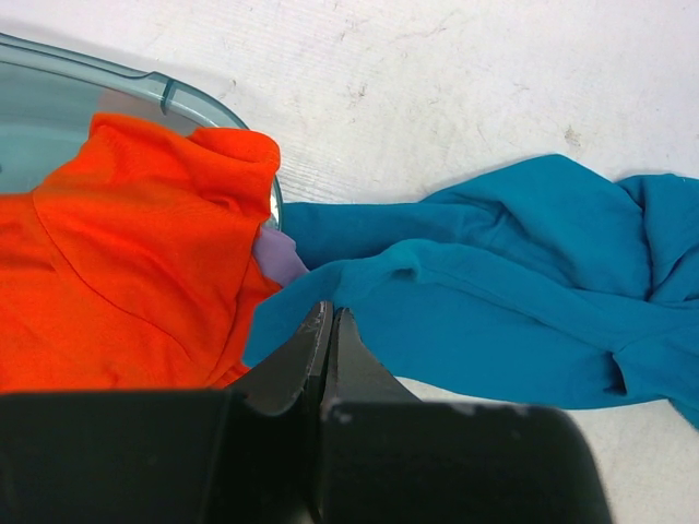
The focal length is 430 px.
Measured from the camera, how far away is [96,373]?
0.765 feet

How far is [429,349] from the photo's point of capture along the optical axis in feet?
1.163

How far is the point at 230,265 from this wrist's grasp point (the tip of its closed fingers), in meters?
0.096

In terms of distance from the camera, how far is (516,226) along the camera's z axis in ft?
1.170

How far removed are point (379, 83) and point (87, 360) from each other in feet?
0.900

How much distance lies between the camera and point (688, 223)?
0.383 meters

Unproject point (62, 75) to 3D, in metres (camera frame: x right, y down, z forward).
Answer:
(-0.147, -0.099, 0.219)

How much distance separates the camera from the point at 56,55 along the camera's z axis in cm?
21.6

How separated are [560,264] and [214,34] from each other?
0.331 m

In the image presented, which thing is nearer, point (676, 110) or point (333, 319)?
point (333, 319)

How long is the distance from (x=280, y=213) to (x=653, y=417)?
1.416ft

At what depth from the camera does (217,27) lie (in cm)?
30.3

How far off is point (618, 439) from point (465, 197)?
29.5 cm

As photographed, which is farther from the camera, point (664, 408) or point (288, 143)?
point (664, 408)

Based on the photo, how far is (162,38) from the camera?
296 mm

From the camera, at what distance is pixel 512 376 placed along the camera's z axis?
14.73 inches

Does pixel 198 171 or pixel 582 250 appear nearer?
pixel 198 171

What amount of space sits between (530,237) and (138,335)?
300 millimetres

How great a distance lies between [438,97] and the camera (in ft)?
1.132

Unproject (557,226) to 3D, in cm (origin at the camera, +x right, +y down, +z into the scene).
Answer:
(17.5, -3.4, 35.6)

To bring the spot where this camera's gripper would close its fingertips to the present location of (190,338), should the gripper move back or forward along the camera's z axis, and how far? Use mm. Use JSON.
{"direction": "forward", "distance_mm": 78}

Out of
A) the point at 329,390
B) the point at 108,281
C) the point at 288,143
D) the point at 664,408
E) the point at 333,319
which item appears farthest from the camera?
the point at 664,408

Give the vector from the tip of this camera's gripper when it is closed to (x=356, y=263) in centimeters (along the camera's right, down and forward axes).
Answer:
(1.1, -1.9, 13.4)

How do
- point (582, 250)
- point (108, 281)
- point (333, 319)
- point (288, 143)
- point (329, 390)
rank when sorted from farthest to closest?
1. point (582, 250)
2. point (288, 143)
3. point (108, 281)
4. point (333, 319)
5. point (329, 390)

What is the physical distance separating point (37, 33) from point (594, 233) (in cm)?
44.9

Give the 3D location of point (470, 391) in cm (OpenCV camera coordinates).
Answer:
(10.6, 10.7, 36.8)

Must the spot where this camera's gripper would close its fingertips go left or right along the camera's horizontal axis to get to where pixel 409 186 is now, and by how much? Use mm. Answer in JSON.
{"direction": "right", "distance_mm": 55}
